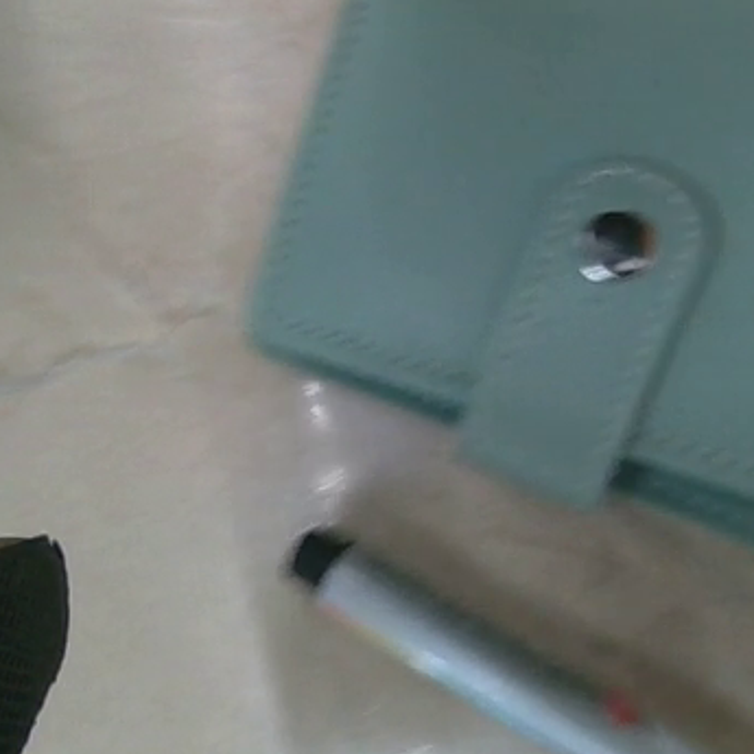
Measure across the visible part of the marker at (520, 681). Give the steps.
Real span ~ 1.1 cm
Opposite edges: (498, 720), (535, 656)
Span in the image = sqrt((535 - 498)**2 + (720 - 656)**2) = 74 px
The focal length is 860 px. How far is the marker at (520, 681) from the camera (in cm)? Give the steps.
Distance = focal length * real span / span in the image = 860 * 1.1 / 74 = 12.8 cm
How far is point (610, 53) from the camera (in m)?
0.135
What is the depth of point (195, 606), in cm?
14.0
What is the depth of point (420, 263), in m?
0.135
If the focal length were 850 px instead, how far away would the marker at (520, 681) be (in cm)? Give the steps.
Distance = focal length * real span / span in the image = 850 * 1.1 / 74 = 12.6 cm
